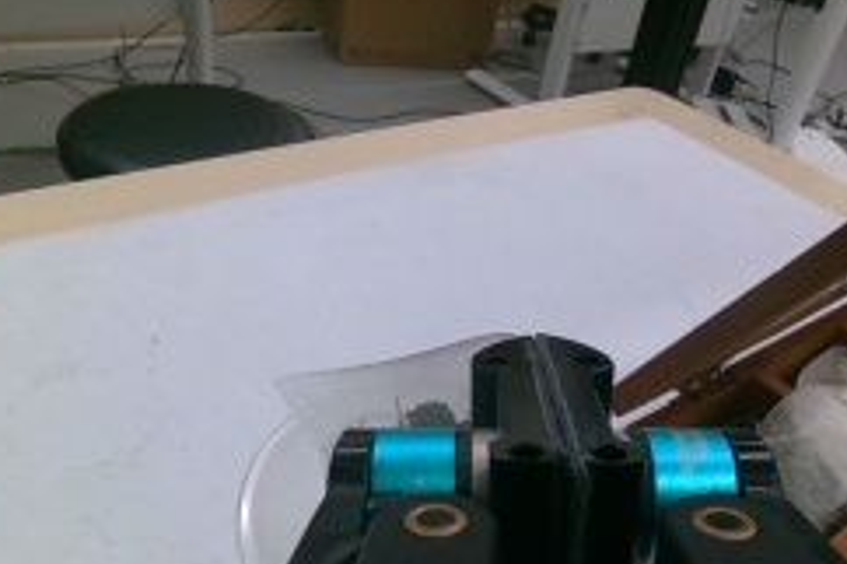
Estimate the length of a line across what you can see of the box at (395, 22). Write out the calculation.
Real size ≈ 55.7 cm
Endpoints: (323, 22), (495, 22)
Size in the image = 495 - 323 = 172 px
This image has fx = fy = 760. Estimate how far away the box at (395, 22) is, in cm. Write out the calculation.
Depth = focal length * real size / size in the image = 760 * 55.7 / 172 = 246.1 cm
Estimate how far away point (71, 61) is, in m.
2.083
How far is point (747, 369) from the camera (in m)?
0.260
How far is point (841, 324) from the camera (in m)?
0.297
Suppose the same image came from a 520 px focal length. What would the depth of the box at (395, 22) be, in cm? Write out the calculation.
Depth = focal length * real size / size in the image = 520 * 55.7 / 172 = 168.4 cm
